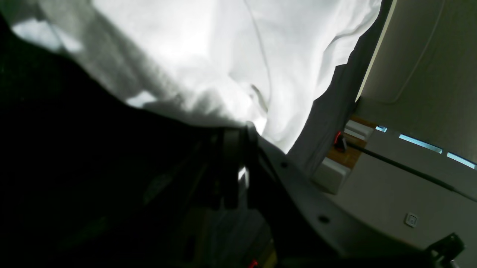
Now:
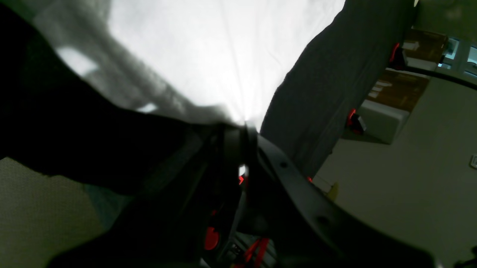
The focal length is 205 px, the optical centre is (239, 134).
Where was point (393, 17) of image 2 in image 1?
[335, 118]
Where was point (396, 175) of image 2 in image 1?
hidden
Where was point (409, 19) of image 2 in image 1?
[350, 111]
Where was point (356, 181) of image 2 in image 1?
hidden
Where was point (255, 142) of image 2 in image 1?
on the gripper
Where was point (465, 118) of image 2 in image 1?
[394, 178]
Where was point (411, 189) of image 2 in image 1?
hidden
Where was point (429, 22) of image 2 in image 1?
[365, 113]
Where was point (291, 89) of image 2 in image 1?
[236, 217]
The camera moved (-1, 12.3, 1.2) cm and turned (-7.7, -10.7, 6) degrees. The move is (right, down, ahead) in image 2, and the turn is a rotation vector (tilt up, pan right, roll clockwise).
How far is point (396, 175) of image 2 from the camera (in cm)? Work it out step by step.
Match in image 1: hidden, so can't triangulate
Estimated depth: about 156.7 cm
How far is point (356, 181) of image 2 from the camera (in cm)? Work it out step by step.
Match in image 1: hidden, so can't triangulate
Estimated depth: about 166.3 cm
